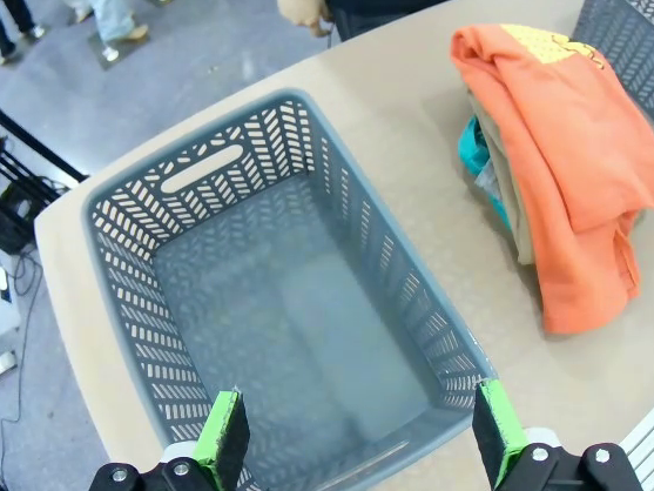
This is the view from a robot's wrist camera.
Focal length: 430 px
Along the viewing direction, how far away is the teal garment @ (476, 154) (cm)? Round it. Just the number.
41
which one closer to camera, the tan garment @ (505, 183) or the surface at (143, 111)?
tan garment @ (505, 183)
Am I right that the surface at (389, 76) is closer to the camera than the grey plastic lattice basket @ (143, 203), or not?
no
